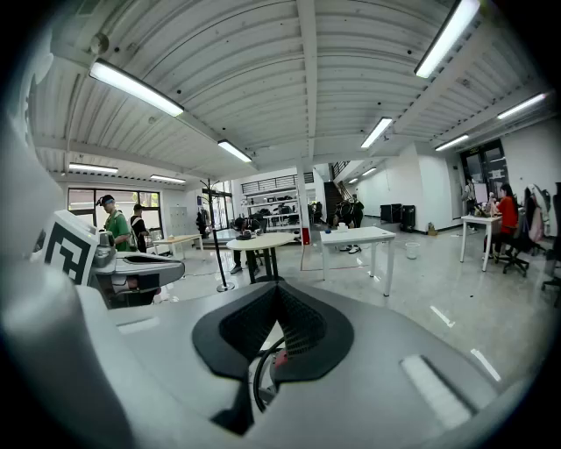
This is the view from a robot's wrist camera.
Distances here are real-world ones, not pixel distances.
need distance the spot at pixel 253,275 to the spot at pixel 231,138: 2.71 m
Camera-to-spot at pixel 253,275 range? 1.90 m
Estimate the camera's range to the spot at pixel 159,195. 4.13 m
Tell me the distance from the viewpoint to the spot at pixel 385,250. 2.34 m
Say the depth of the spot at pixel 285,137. 2.71 m
